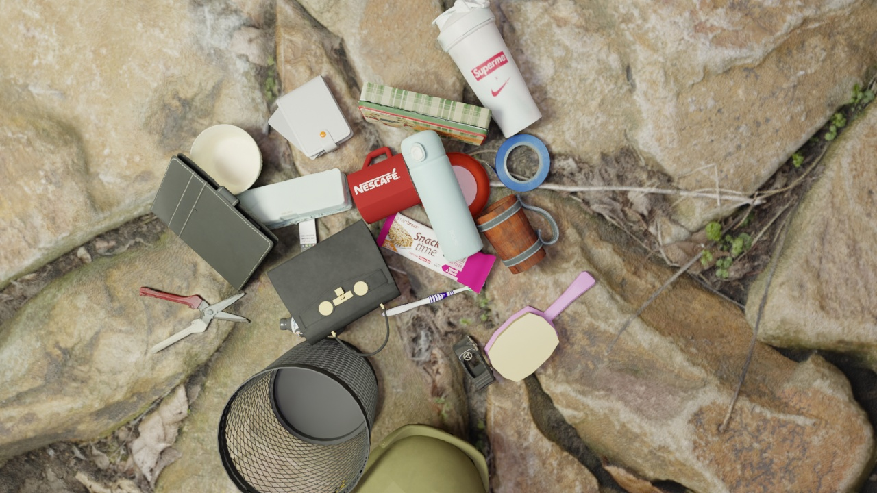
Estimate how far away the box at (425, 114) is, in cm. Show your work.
Opposite edges: (359, 100), (488, 129)
True span parallel to the image plane ≈ 21.1 cm
Apparent span = √((488 − 359)² + (129 − 100)²) = 132 px
Focal length ≈ 630 px
Distance = focal length × true span / apparent span = 630 × 21.1 / 132 = 100.7 cm
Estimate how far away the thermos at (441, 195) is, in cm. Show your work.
Opposite edges: (415, 133), (467, 258)
True span parallel to the image plane ≈ 21.4 cm
Apparent span = √((467 − 415)² + (258 − 133)²) = 135 px
Distance = focal length × true span / apparent span = 630 × 21.4 / 135 = 99.9 cm
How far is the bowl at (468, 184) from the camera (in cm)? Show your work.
Opposite edges: (451, 151), (478, 216)
True span parallel to the image plane ≈ 11.7 cm
Apparent span = √((478 − 451)² + (216 − 151)²) = 70 px
Distance = focal length × true span / apparent span = 630 × 11.7 / 70 = 105.3 cm
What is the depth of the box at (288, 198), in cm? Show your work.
Opposite edges: (242, 207), (347, 182)
True span parallel to the image plane ≈ 18.1 cm
Apparent span = √((347 − 242)² + (207 − 182)²) = 108 px
Distance = focal length × true span / apparent span = 630 × 18.1 / 108 = 105.6 cm
